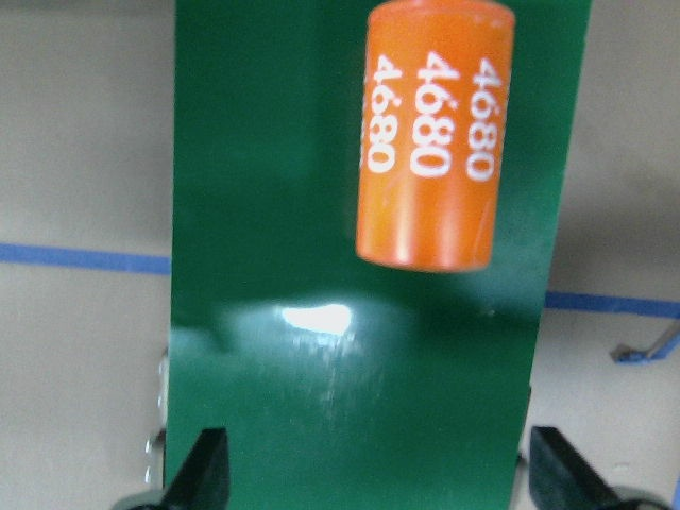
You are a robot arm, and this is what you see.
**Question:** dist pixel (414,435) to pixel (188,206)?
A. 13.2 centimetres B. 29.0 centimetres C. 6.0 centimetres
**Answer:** A.

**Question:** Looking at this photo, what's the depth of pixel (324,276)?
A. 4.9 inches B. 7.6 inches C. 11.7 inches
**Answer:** B.

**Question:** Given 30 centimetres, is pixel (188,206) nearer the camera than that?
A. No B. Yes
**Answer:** B.

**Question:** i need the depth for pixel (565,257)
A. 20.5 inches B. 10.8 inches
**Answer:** B.

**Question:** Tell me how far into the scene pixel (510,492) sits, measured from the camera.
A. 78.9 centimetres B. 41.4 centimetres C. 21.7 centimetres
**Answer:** C.

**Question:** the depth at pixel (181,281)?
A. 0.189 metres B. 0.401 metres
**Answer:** A.

